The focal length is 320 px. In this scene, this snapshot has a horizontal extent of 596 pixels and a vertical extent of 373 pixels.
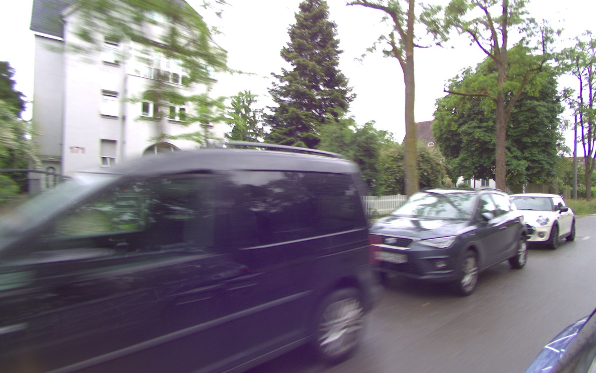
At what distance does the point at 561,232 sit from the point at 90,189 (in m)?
10.6

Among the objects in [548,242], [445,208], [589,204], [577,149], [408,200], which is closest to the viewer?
[408,200]

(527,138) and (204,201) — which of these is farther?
(527,138)

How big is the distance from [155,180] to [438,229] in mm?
3979

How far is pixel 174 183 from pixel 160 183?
3.1 inches

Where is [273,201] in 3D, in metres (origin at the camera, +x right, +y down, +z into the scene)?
(-0.19, 0.11, 2.51)

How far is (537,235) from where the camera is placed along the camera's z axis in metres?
8.41

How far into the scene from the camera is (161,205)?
1945mm

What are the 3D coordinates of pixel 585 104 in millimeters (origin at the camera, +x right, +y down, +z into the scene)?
(24495, -6694, 27804)

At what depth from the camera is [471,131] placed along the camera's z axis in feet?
97.0

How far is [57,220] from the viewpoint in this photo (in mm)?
1590

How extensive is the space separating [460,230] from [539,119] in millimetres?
28844

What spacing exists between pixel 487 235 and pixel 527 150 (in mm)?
28633

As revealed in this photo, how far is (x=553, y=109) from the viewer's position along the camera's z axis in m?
28.0

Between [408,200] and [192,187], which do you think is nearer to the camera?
[192,187]

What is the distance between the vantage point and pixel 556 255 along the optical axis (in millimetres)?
7479

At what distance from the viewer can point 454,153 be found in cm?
3631

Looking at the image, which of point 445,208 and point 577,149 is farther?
point 577,149

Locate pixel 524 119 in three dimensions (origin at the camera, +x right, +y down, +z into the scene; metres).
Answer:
(19.43, -5.52, 27.95)

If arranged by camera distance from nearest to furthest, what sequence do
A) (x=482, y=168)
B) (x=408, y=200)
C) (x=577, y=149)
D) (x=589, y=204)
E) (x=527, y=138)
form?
(x=408, y=200) → (x=589, y=204) → (x=527, y=138) → (x=482, y=168) → (x=577, y=149)

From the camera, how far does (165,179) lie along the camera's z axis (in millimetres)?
2020

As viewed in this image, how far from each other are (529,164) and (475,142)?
629cm

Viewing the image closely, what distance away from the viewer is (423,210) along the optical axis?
264 inches
